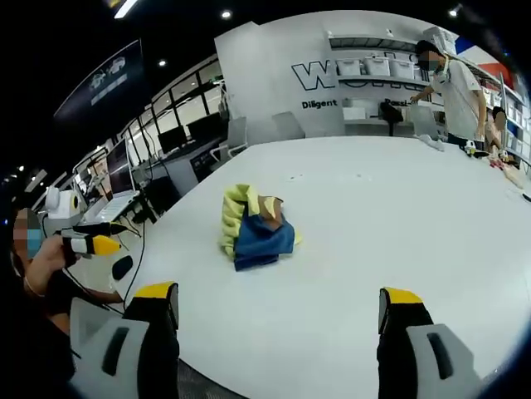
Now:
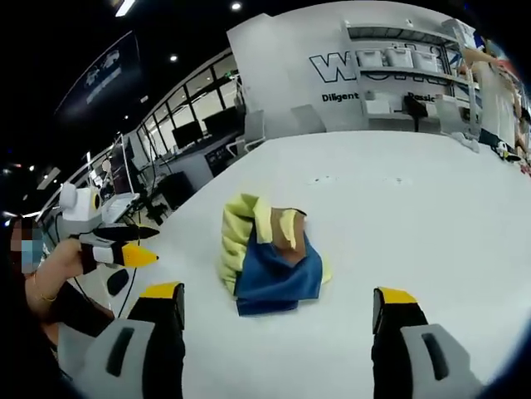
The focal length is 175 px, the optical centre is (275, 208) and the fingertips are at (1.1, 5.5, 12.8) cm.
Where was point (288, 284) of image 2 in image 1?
[270, 241]
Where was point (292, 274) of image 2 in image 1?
[273, 235]
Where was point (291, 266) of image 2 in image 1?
[272, 230]
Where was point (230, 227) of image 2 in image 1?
[229, 208]
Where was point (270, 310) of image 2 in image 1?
[259, 263]
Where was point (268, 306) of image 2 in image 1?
[258, 259]
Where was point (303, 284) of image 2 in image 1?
[281, 242]
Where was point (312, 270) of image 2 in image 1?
[287, 234]
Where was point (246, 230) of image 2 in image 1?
[240, 210]
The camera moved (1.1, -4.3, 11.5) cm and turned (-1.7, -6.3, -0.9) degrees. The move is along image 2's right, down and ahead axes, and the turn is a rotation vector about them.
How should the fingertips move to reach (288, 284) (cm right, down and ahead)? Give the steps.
In image 1: (270, 241)
Lens distortion: too large to triangulate
Estimated depth ≈ 20.5 cm
Right of the camera ≈ 1.7 cm
Down from the camera ≈ 9.5 cm
Offset = (right, down, depth) - fingertips = (1.7, 9.5, 20.5) - (1.1, 5.5, 12.8) = (0.6, 4.0, 7.7) cm
Would the fingertips close on that exact spot? no
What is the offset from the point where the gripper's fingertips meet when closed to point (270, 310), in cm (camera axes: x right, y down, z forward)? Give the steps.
In image 1: (259, 263)
Lens distortion: too large to triangulate
Estimated depth ≈ 20.7 cm
Right of the camera ≈ -0.7 cm
Down from the camera ≈ 13.7 cm
Offset = (right, down, depth) - fingertips = (-0.7, 13.7, 20.7) - (1.1, 5.5, 12.8) = (-1.8, 8.2, 7.9) cm
Would the fingertips close on that exact spot? no
